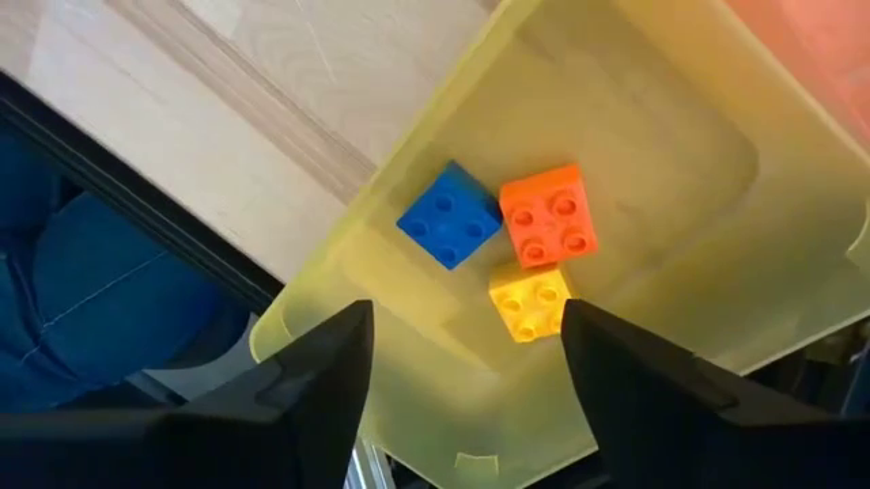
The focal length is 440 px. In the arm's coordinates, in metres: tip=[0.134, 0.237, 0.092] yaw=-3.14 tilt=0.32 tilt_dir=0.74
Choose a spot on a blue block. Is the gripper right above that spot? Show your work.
Blue block: pixel (449, 219)
Where the gripper would land: (507, 187)
Gap right in the picture ~ -0.021 m
Gap up in the picture ~ -0.012 m
Picture right, in the arm's axes = (cos(yaw), sin(yaw)) = (cos(-3.14), sin(-3.14)) = (-1.000, -0.002)
Picture up, in the arm's axes = (-sin(yaw), cos(yaw)) = (0.002, -1.000)
Move = gap right * picture right + gap up * picture up = -0.021 * (-1.000, -0.002) + (-0.012) * (0.002, -1.000) = (0.021, 0.012) m
Target = tip + move = (0.134, 0.237) + (0.021, 0.012) = (0.155, 0.249) m
Length of the move = sqrt(0.021**2 + 0.012**2) = 0.024 m
Lined up (within 0.02 m)? 0.024 >= 0.02, so no
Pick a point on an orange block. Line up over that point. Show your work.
Orange block: pixel (551, 215)
Where the gripper would land: (507, 187)
Gap right in the picture ~ 0.017 m
Gap up in the picture ~ -0.006 m
Picture right, in the arm's axes = (cos(yaw), sin(yaw)) = (cos(-3.14), sin(-3.14)) = (-1.000, -0.002)
Picture up, in the arm's axes = (-sin(yaw), cos(yaw)) = (0.002, -1.000)
Move = gap right * picture right + gap up * picture up = 0.017 * (-1.000, -0.002) + (-0.006) * (0.002, -1.000) = (-0.017, 0.006) m
Target = tip + move = (0.134, 0.237) + (-0.017, 0.006) = (0.117, 0.243) m
Length of the move = sqrt((-0.017)**2 + 0.006**2) = 0.018 m
Lined up already (within 0.02 m)? 0.018 < 0.02, so yes
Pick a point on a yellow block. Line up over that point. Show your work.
Yellow block: pixel (529, 302)
Where the gripper would land: (507, 187)
Gap right in the picture ~ 0.014 m
Gap up in the picture ~ -0.047 m
Picture right, in the arm's axes = (cos(yaw), sin(yaw)) = (cos(-3.14), sin(-3.14)) = (-1.000, -0.002)
Picture up, in the arm's axes = (-sin(yaw), cos(yaw)) = (0.002, -1.000)
Move = gap right * picture right + gap up * picture up = 0.014 * (-1.000, -0.002) + (-0.047) * (0.002, -1.000) = (-0.014, 0.047) m
Target = tip + move = (0.134, 0.237) + (-0.014, 0.047) = (0.120, 0.284) m
Length of the move = sqrt((-0.014)**2 + 0.047**2) = 0.049 m
Lined up already (within 0.02 m)? 0.049 >= 0.02, so no
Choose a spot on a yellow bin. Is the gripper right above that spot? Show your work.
Yellow bin: pixel (707, 178)
Where the gripper would land: (507, 187)
Gap right in the picture ~ 0.075 m
Gap up in the picture ~ 0.005 m
Picture right, in the arm's axes = (cos(yaw), sin(yaw)) = (cos(-3.14), sin(-3.14)) = (-1.000, -0.002)
Picture up, in the arm's axes = (-sin(yaw), cos(yaw)) = (0.002, -1.000)
Move = gap right * picture right + gap up * picture up = 0.075 * (-1.000, -0.002) + 0.005 * (0.002, -1.000) = (-0.075, -0.005) m
Target = tip + move = (0.134, 0.237) + (-0.075, -0.005) = (0.059, 0.232) m
Length of the move = sqrt((-0.075)**2 + (-0.005)**2) = 0.075 m
Lined up (within 0.02 m)? 0.075 >= 0.02, so no
